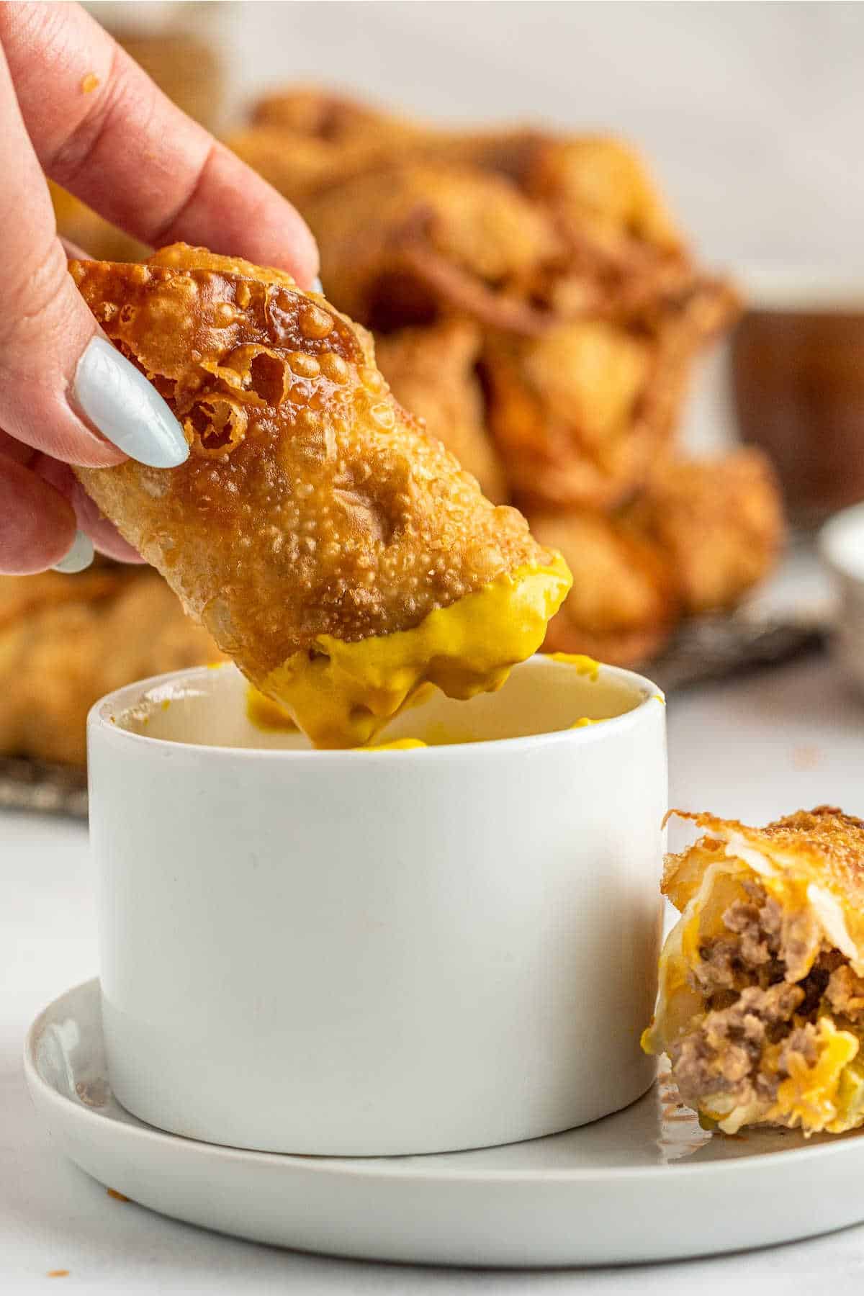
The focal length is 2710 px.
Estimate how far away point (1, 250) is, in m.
0.376
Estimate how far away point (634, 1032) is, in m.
0.398
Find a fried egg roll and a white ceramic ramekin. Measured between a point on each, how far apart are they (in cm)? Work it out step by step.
Fried egg roll: pixel (311, 500), depth ≈ 39.1 cm
White ceramic ramekin: pixel (377, 914), depth ≈ 37.4 cm
Gap in the image plane ≈ 5.9 cm
Depth gap = 39.1 - 37.4 = 1.7 cm
Total distance = √(gap in the image plane² + depth gap²) = √(5.9² + 1.7²) = 6.1 cm
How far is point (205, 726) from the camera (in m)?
0.438
